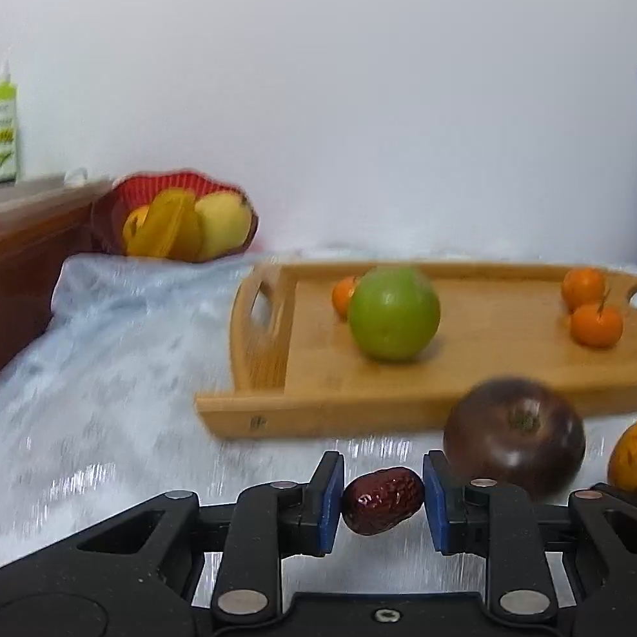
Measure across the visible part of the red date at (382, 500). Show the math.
Physical span ≈ 1.8 cm
Edge pixels: (373, 472), (392, 529)
Span in the image = √((392 - 373)² + (529 - 472)²) = 60 px
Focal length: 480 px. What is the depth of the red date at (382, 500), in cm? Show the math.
Depth = focal length × physical span / span in the image = 480 × 1.8 / 60 = 14.4 cm
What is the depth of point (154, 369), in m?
0.31
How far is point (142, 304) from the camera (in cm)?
40.9
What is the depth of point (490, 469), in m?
0.20
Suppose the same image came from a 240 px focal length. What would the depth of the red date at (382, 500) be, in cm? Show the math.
Depth = focal length × physical span / span in the image = 240 × 1.8 / 60 = 7.2 cm
